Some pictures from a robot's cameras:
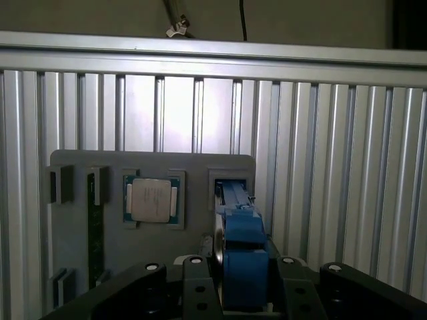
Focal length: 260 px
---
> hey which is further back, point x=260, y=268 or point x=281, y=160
point x=281, y=160
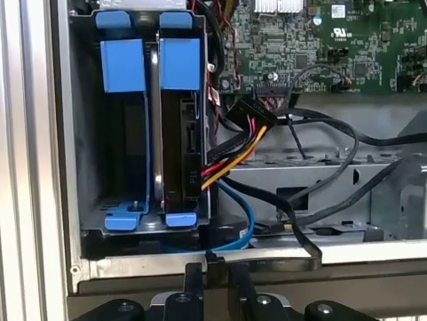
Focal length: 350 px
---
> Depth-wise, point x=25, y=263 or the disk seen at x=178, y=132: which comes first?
the disk seen at x=178, y=132
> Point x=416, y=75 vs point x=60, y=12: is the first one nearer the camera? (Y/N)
N
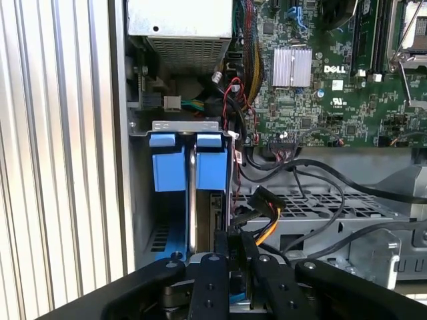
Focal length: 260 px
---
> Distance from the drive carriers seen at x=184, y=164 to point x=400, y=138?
11.6 inches
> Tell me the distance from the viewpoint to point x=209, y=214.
7.7 inches
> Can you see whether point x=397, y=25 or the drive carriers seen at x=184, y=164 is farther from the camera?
point x=397, y=25
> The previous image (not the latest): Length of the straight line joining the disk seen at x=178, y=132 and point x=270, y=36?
7.3 inches
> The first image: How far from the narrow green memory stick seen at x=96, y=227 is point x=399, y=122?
13.0 inches
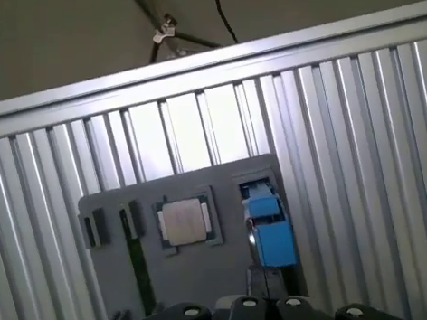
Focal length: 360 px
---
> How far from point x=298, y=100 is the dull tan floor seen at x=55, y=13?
41.2 inches
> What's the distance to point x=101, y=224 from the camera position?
14.0 inches
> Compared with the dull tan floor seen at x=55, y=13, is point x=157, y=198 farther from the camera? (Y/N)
N
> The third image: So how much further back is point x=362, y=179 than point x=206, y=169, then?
6.7 inches
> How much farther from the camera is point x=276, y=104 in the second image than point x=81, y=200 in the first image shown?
2.6 inches
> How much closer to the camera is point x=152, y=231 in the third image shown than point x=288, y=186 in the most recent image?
3.1 inches
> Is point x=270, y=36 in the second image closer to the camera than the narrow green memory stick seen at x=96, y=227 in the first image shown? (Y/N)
N
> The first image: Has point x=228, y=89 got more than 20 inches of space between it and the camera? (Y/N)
N
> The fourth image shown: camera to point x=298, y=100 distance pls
14.0 inches
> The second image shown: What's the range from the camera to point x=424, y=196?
8.2 inches
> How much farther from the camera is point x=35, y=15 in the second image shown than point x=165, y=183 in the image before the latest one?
5.4 inches
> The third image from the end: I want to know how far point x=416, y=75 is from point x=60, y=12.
13.1 inches
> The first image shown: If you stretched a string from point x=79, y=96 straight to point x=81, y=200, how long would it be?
4.2 inches
